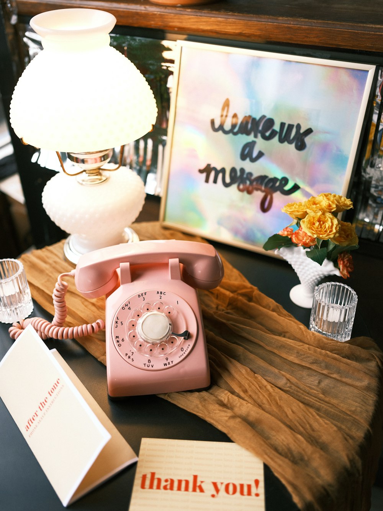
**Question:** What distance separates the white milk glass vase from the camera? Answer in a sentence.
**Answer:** The distance from the camera to the white milk glass vase is 1.28 m.

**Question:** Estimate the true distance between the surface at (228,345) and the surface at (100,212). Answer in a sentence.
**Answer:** The 3D distance between the surface at (228,345) and the surface at (100,212) comes to 0.32 m.

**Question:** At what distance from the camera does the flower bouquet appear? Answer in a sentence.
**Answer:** The picture puts the flower bouquet at a depth of 1.18 m.

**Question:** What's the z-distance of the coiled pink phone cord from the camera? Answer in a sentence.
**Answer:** The camera sees the coiled pink phone cord at a depth of 1.22 m.

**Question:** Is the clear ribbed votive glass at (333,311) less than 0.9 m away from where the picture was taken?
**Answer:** nope

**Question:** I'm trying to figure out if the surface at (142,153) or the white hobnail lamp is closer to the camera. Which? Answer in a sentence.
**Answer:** Weighing the surface at (142,153) against the white hobnail lamp for camera distance, the nearer is the white hobnail lamp.

